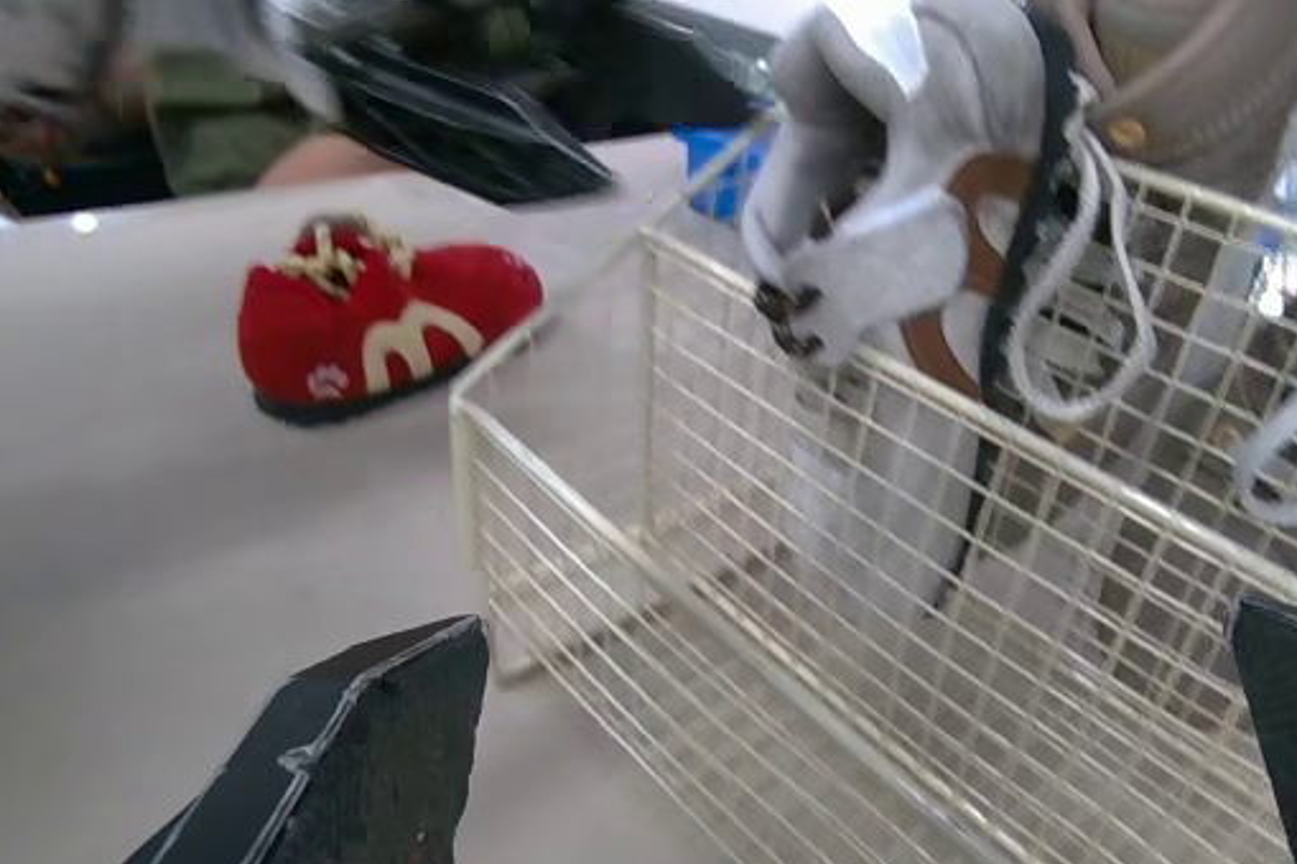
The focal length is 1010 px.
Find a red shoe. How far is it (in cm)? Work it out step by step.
Location: (363, 319)
Endpoints: (240, 356), (505, 250)
Span in pixels = sqrt((505 - 240)**2 + (356 - 250)**2) = 285 px
True span ~ 12.9 cm
Depth = focal length * true span / span in pixels = 1010 * 12.9 / 285 = 45.7 cm
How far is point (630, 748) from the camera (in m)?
0.307
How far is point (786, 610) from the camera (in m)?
0.337
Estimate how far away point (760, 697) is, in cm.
32.8
